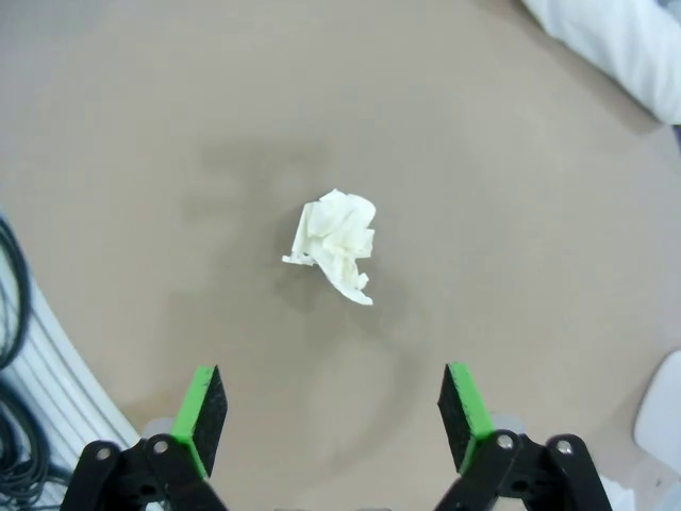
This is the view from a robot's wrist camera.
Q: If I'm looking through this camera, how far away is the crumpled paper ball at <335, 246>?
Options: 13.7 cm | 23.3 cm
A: 23.3 cm
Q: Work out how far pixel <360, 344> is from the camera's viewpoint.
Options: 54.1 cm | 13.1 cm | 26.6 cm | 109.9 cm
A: 26.6 cm
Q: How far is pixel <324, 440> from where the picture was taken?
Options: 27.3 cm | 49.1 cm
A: 27.3 cm
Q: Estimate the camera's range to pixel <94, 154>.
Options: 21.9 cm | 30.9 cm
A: 21.9 cm
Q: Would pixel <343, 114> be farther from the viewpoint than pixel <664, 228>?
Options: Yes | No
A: No
